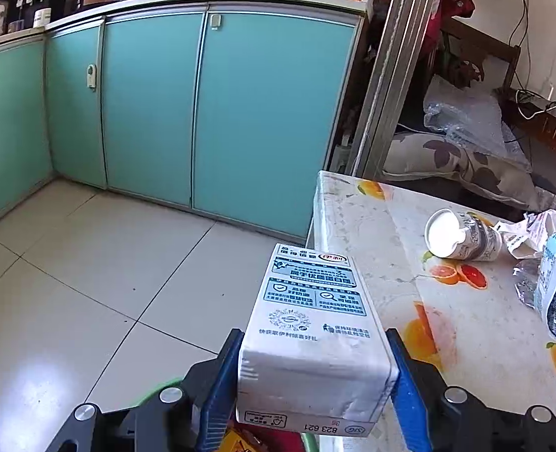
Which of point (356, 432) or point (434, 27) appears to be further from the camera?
point (434, 27)

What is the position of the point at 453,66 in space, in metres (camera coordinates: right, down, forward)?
(0.648, -0.646, 0.932)

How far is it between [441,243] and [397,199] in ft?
0.368

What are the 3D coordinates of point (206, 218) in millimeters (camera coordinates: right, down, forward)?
(-258, -31, 1082)

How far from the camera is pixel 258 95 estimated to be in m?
0.790

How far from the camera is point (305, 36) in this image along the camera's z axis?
0.671m

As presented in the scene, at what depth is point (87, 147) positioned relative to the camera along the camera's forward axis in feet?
3.438

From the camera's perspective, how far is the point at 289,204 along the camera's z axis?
3.090 ft

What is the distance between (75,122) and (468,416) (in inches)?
54.45

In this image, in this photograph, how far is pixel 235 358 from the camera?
9.4 cm

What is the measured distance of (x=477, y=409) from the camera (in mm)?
57

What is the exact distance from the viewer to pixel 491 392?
0.523 feet

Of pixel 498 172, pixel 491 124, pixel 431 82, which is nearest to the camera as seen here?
pixel 498 172

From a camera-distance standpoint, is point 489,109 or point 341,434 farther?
point 489,109

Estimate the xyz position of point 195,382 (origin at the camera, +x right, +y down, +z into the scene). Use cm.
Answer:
(-2.5, 4.4, 7.8)

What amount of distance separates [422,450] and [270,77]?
837mm

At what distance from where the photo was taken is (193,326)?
2.333ft

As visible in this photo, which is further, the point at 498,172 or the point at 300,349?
the point at 498,172

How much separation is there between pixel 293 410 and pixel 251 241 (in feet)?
3.037

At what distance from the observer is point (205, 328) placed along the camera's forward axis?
0.709 m

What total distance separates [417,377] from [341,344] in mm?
27

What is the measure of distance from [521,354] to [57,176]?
67.74 inches

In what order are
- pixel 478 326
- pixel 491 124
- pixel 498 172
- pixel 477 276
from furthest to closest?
pixel 491 124, pixel 498 172, pixel 477 276, pixel 478 326
